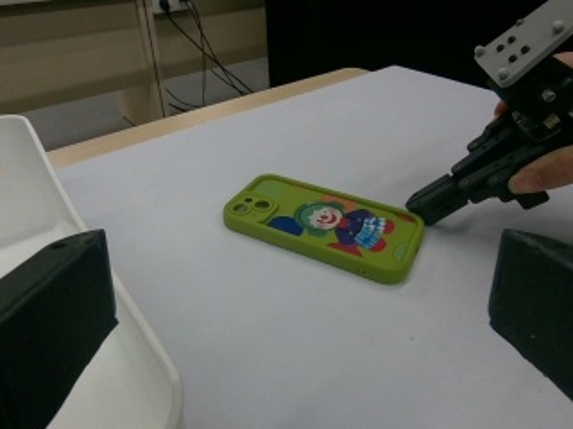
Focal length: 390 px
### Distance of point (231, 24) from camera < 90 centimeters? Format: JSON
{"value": false}

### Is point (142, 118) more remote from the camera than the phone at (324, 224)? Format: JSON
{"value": true}

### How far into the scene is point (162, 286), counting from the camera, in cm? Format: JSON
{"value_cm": 25.5}

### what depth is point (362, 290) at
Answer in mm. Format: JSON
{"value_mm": 260}

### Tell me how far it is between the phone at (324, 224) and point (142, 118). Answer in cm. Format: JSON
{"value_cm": 186.6}

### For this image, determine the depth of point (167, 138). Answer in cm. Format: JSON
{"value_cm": 44.8}

